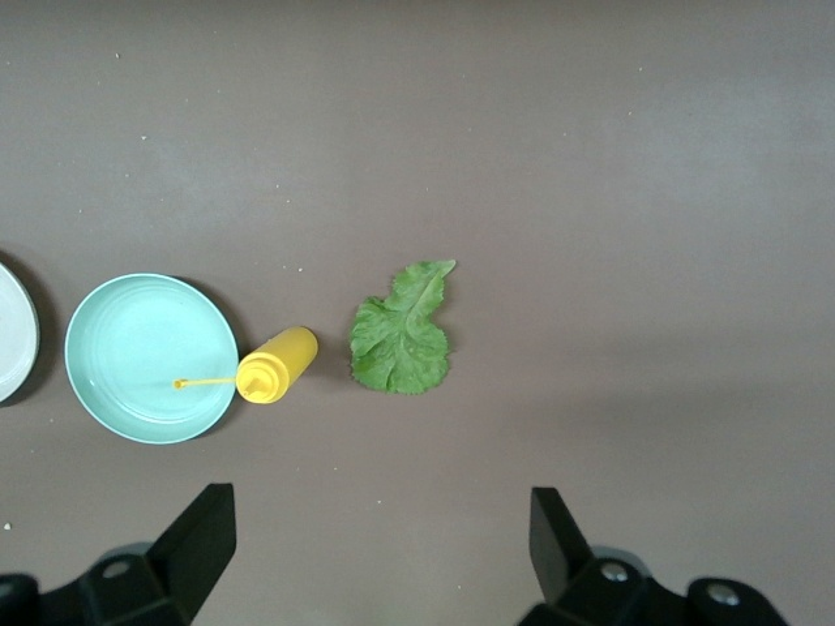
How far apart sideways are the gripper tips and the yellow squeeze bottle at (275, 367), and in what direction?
11.4 cm to the left
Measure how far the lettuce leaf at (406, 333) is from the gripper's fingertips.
41.0 cm
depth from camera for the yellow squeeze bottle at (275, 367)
44.4 cm
